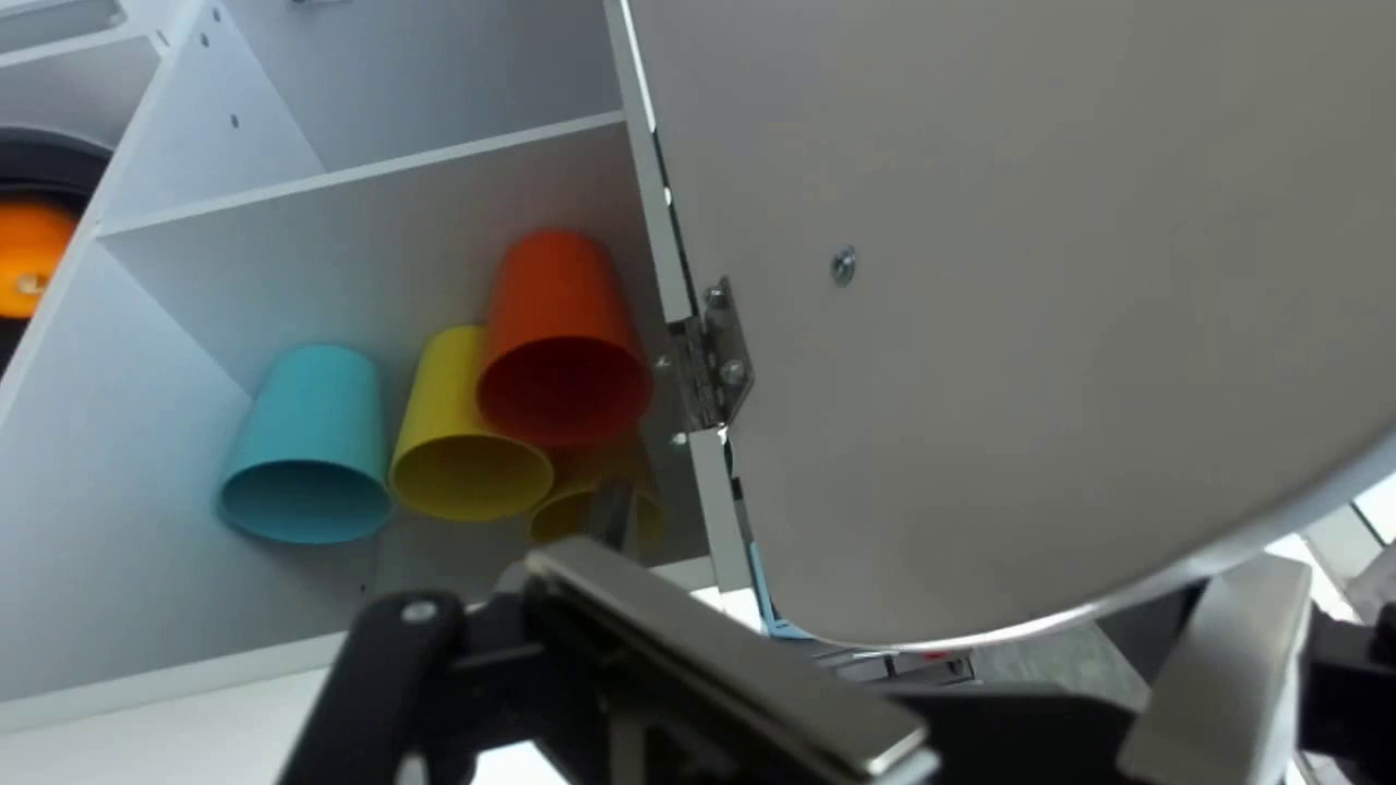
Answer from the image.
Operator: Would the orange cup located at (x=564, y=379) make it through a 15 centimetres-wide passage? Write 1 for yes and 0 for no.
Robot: 1
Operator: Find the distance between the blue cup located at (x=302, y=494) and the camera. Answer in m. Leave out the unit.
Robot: 0.41
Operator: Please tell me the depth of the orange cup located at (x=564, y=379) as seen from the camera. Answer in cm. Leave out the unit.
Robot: 40
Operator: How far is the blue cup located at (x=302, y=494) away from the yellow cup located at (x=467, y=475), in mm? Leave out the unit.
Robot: 85
